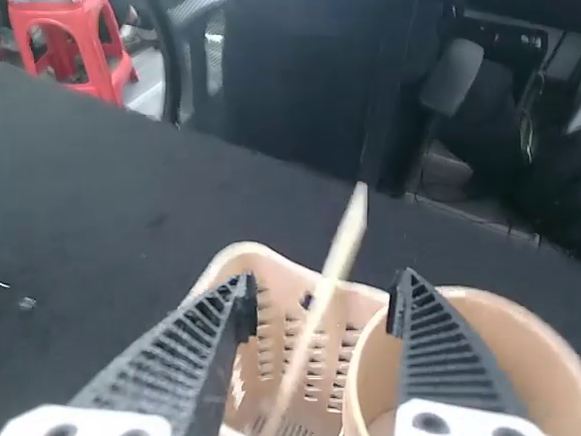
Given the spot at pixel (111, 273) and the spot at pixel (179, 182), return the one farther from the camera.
spot at pixel (179, 182)
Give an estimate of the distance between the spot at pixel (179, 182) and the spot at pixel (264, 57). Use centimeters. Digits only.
30.1
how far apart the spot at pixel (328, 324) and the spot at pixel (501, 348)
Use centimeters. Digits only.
8.0
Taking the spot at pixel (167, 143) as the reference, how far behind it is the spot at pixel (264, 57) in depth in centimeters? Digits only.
18.0
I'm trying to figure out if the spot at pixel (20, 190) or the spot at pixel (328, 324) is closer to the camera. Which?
spot at pixel (328, 324)
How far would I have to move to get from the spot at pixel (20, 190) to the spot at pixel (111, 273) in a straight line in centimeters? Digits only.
14.4
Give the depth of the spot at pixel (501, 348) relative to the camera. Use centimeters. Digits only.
17.6
